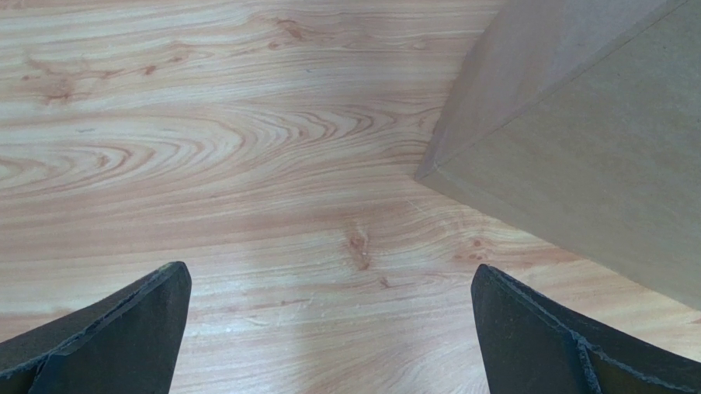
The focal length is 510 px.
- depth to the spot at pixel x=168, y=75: 38.6 cm
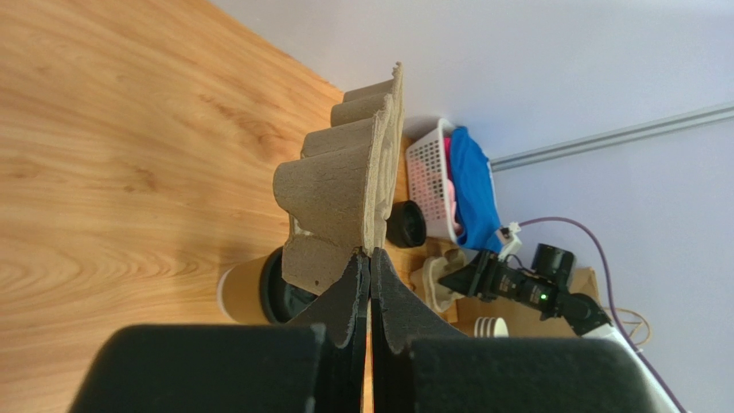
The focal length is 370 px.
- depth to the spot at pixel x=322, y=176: 15.1 cm
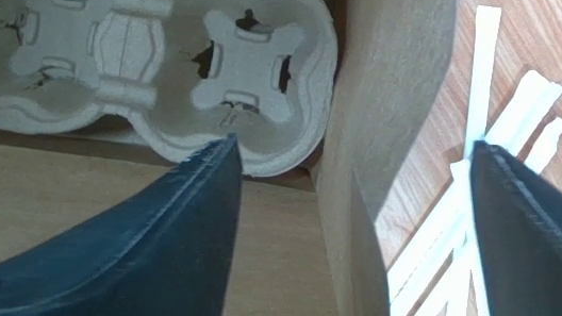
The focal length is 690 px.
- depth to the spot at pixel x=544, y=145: 41.0 cm
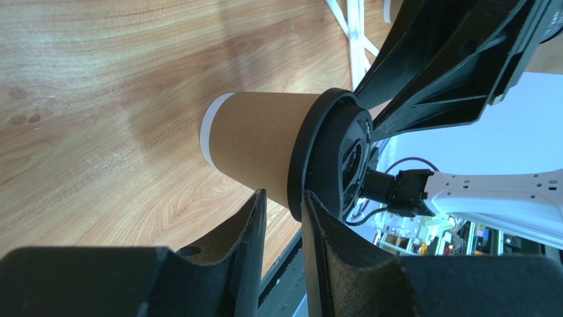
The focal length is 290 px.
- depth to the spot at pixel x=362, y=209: 69.9 cm
